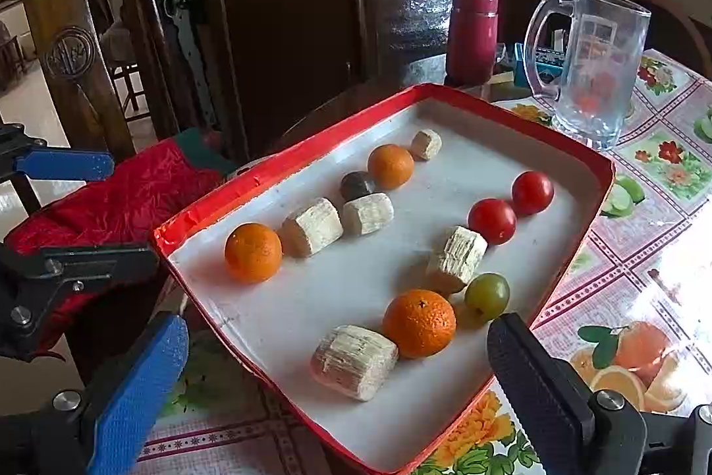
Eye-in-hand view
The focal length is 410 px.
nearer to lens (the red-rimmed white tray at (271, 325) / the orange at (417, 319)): the orange
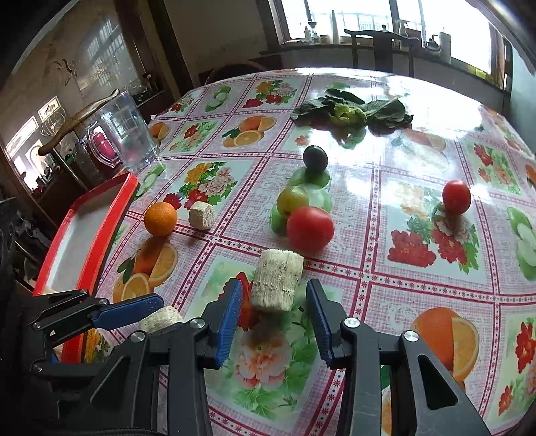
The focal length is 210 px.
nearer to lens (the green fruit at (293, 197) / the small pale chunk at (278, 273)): the small pale chunk
